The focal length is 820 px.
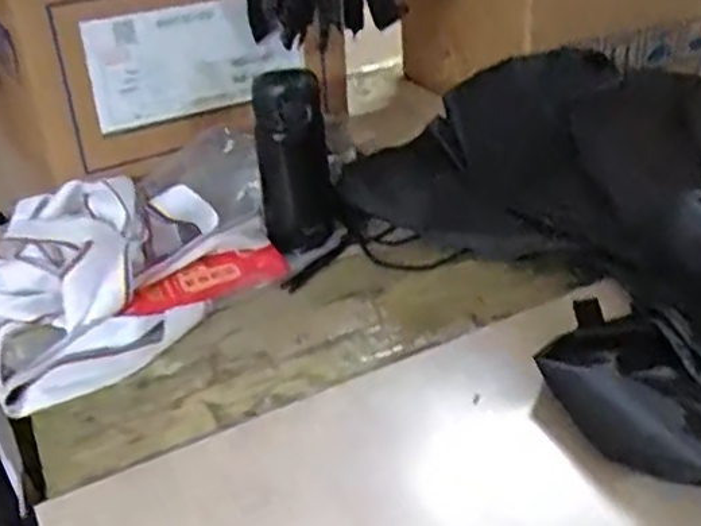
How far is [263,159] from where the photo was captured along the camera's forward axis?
75.7cm

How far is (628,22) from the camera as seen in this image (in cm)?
94.3

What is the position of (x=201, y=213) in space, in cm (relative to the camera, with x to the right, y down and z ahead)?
(-13.2, -4.4, 72.8)

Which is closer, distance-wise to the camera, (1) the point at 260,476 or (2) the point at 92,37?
(1) the point at 260,476

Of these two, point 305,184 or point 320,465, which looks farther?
point 305,184

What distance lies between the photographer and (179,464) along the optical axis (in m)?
0.53

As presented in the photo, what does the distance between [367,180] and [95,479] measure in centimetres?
40.4

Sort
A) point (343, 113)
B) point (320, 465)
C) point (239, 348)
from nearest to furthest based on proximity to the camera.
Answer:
point (320, 465) → point (239, 348) → point (343, 113)

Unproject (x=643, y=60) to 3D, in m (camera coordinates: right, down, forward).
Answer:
(0.328, -0.227, 0.922)

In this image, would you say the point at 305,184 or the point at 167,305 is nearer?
the point at 167,305

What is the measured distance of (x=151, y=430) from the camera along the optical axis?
0.57 m

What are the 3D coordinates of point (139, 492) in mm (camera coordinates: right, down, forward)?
(-132, 144, 513)

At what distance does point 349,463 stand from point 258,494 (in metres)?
0.06

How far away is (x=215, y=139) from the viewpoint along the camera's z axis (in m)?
0.78

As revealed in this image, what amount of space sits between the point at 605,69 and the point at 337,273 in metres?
0.40

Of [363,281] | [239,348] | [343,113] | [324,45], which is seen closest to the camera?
[239,348]

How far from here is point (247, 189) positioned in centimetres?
77.0

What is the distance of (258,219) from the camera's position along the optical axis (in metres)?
0.75

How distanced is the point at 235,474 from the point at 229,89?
398 millimetres

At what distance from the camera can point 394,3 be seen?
88.6 centimetres

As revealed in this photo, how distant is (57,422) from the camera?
0.58 meters

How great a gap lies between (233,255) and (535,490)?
355mm

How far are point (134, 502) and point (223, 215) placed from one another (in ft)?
0.99
